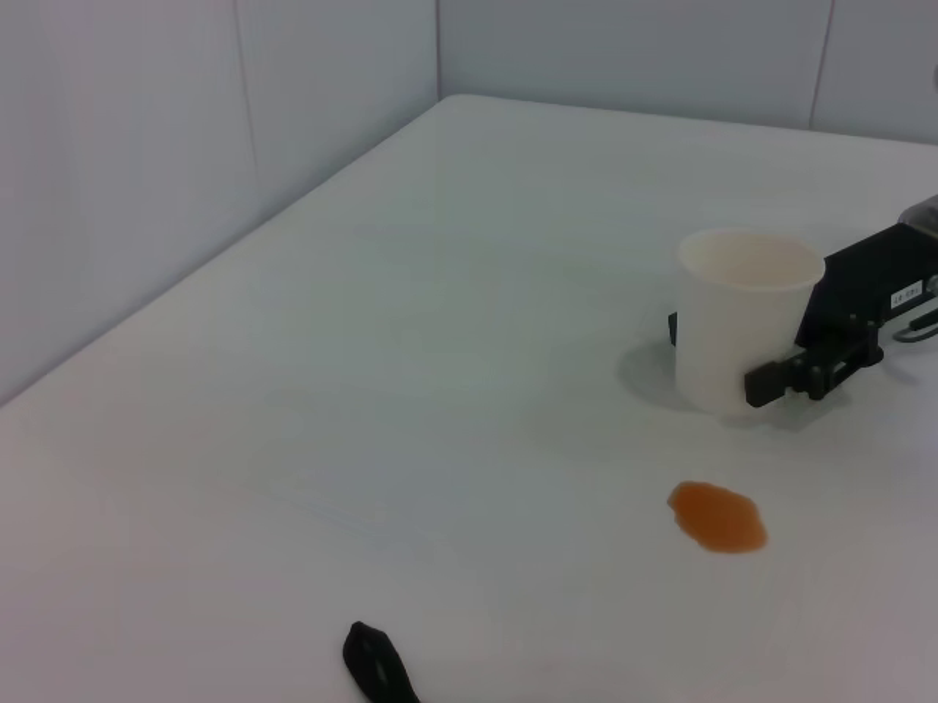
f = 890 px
The real-world length of the cup comes to approximately 94 mm.
The span of the cup from edge to edge is 58 mm.
In this image, the depth of the blotch is roughly 400 mm.
